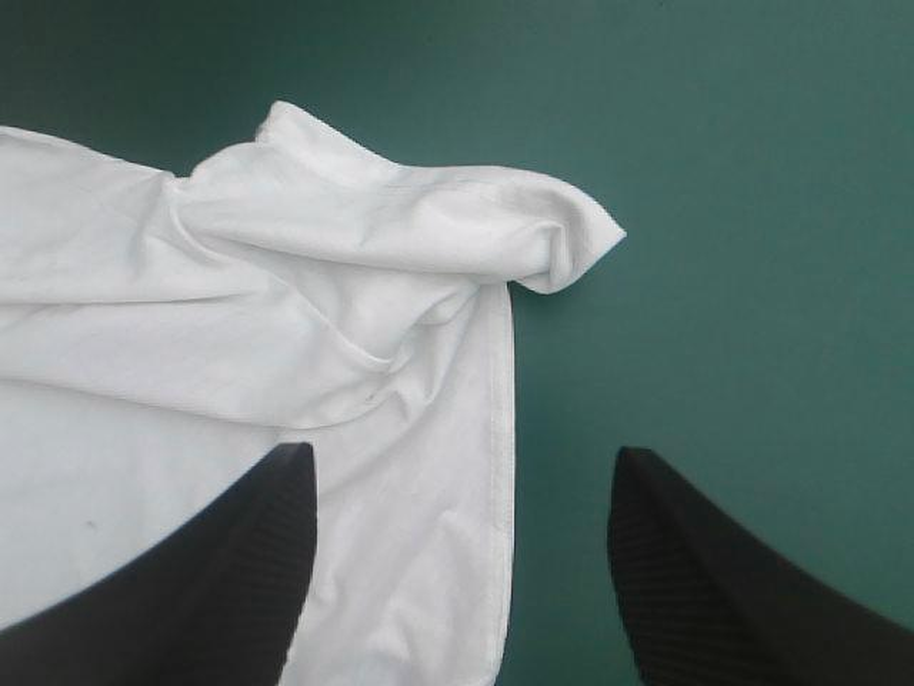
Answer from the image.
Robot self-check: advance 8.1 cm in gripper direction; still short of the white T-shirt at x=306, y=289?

Yes

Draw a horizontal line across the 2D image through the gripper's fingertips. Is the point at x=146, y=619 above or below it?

Below

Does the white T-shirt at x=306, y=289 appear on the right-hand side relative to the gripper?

No

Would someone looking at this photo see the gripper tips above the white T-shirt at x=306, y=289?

No

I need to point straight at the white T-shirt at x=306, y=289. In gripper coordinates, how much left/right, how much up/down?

6.9 cm left, 3.0 cm down

